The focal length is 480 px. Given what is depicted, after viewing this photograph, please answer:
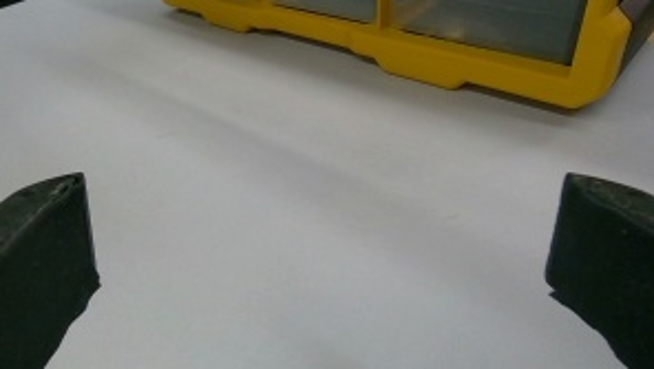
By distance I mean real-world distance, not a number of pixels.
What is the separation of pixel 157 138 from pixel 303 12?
15.2 cm

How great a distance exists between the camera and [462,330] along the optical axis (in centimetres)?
17.3

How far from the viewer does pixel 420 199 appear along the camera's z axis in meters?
0.225

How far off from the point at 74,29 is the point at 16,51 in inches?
2.33

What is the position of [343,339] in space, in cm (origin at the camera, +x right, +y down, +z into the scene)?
(0.5, 5.4, 17.2)

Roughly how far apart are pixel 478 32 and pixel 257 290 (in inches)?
7.73

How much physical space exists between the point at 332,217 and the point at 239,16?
242 mm

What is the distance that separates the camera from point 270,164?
0.833ft

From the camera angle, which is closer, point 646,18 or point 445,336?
point 445,336

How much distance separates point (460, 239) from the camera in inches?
8.07

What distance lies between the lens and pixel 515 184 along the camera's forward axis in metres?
0.229

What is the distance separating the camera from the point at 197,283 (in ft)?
0.639

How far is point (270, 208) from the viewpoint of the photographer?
227 millimetres

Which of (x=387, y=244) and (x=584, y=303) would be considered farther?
(x=387, y=244)

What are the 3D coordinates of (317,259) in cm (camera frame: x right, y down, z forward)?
(-0.5, 3.1, 20.1)

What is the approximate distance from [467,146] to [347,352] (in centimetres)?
13.1

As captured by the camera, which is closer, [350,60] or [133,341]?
[133,341]

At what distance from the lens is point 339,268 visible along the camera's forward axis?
19.7 centimetres

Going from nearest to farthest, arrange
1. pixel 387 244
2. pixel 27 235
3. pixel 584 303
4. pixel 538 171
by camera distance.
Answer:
pixel 27 235
pixel 584 303
pixel 387 244
pixel 538 171

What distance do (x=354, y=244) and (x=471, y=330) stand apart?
0.056 metres

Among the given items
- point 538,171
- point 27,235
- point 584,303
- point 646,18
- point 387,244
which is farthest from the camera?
point 646,18

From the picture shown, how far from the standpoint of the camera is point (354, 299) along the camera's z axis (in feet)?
0.608

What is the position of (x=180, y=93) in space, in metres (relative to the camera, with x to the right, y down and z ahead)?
(-0.103, -0.063, 0.325)
